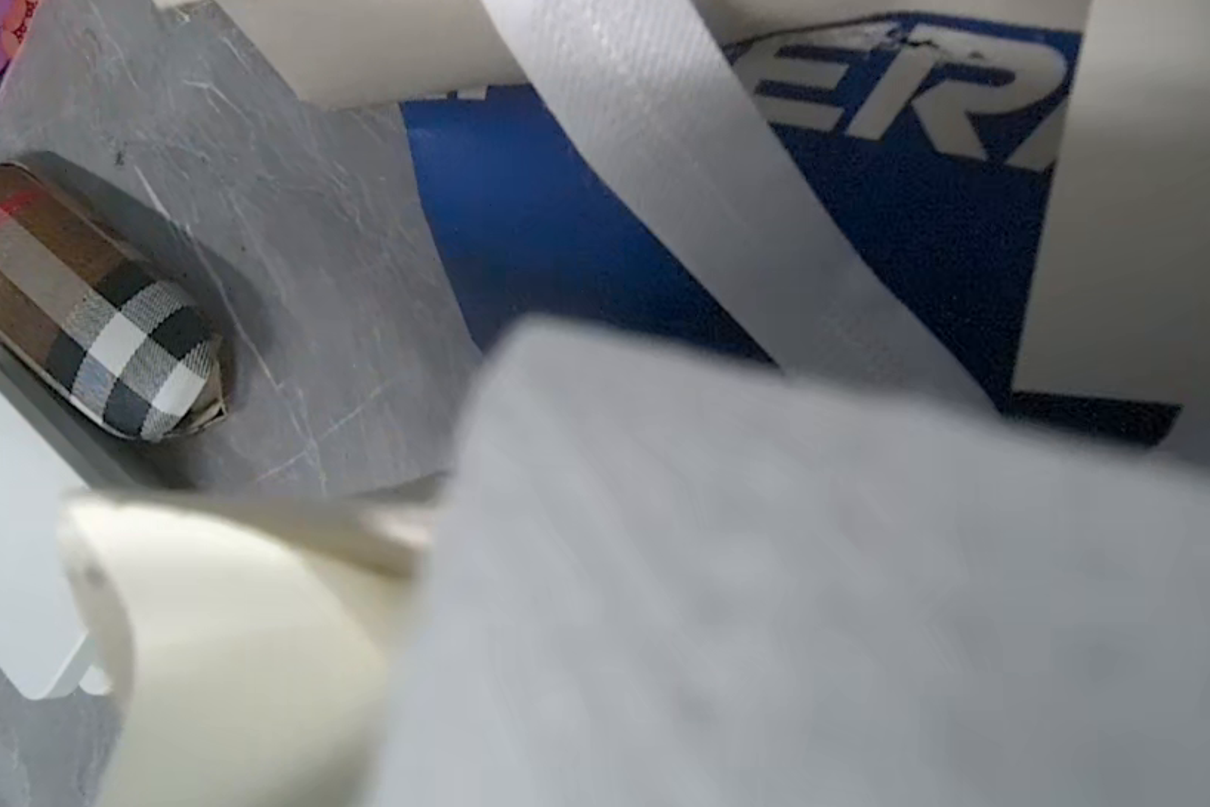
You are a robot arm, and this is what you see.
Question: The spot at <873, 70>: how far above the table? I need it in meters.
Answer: Roughly 0.170m.

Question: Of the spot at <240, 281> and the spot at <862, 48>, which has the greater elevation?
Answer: The spot at <862, 48>.

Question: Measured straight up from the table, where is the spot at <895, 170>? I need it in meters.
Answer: Roughly 0.158m.

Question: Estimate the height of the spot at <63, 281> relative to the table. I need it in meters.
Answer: Roughly 0.039m.

